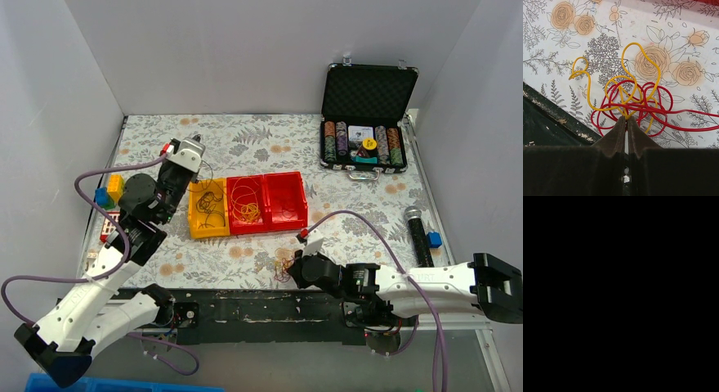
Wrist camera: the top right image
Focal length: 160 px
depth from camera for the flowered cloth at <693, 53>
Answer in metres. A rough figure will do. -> About 0.17 metres from the camera.
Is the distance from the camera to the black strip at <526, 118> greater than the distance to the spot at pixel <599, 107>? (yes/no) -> yes
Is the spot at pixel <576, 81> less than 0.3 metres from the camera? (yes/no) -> yes
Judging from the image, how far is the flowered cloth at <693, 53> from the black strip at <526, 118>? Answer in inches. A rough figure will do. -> Just about 10 inches.
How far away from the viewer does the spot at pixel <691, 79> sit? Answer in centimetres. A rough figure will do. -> Around 17 centimetres.
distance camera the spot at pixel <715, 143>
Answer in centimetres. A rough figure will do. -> Around 16 centimetres.
